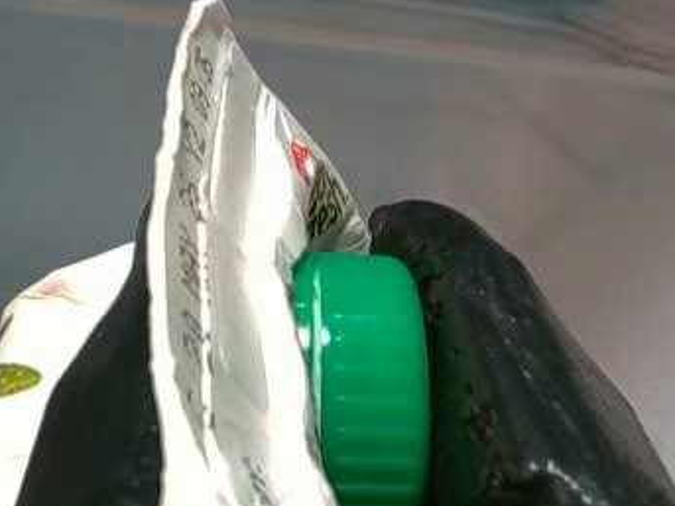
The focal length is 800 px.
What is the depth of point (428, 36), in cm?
33.1
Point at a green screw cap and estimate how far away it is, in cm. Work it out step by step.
Pixel: (367, 398)
Endpoints: (316, 409), (430, 387)
Size in the image = sqrt((430 - 316)^2 + (409 - 387)^2) = 116 px
True size: about 1.0 cm
Depth = focal length * true size / size in the image = 800 * 1.0 / 116 = 6.9 cm
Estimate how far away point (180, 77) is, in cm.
7.9
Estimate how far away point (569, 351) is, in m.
0.065
